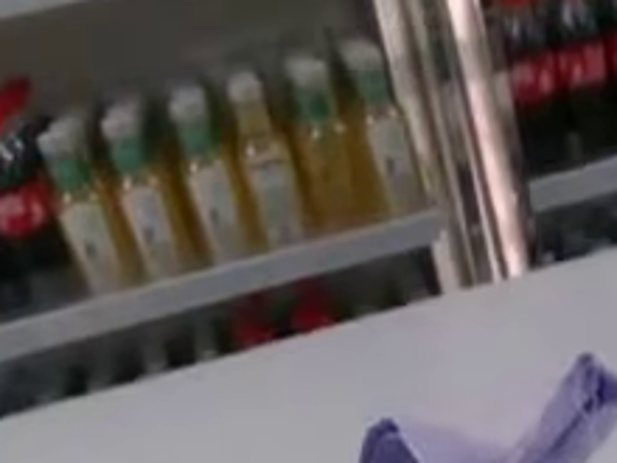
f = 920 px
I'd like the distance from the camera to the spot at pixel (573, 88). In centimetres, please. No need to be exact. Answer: About 112 centimetres.
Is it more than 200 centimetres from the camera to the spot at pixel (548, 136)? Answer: No.
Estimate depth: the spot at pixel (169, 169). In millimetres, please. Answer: About 1136 millimetres.
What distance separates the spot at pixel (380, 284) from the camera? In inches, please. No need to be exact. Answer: About 53 inches.
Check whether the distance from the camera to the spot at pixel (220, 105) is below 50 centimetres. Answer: No.
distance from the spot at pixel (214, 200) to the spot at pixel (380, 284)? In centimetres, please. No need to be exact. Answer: About 33 centimetres.
